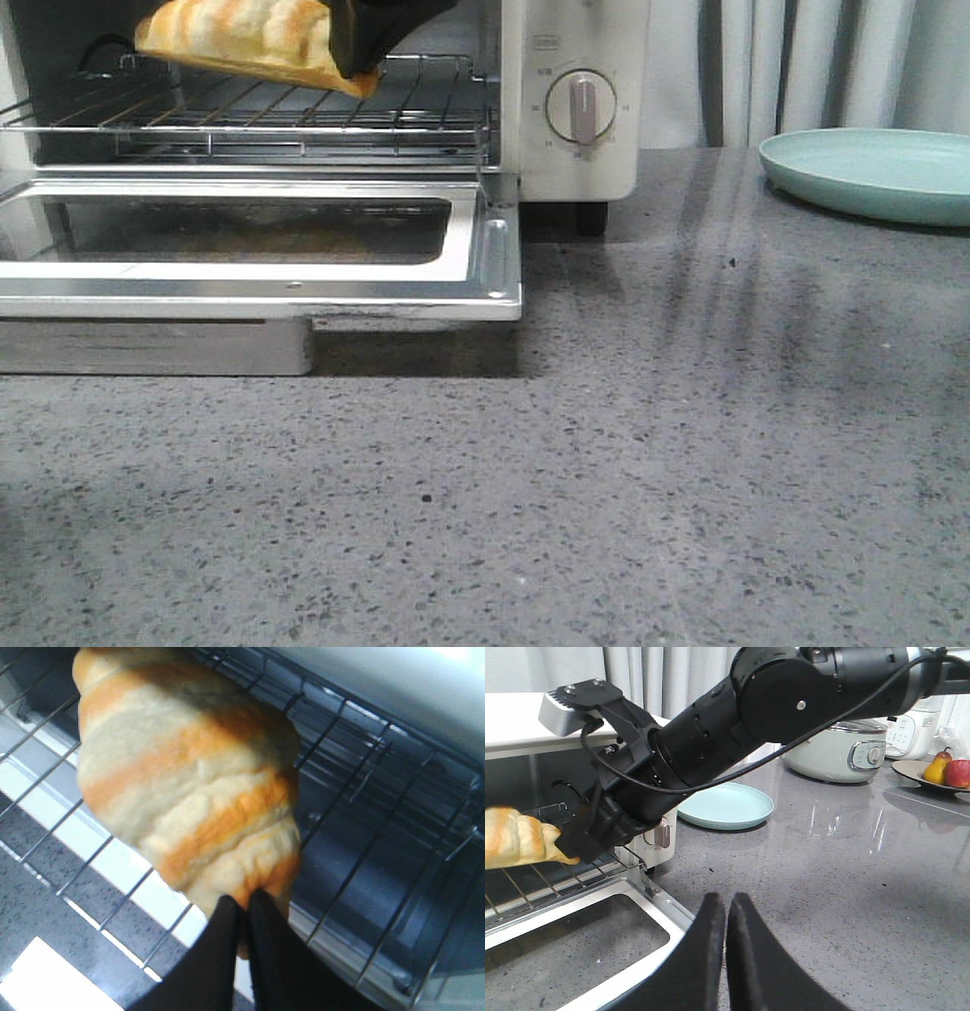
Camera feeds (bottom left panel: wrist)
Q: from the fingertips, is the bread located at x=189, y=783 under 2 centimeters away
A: No
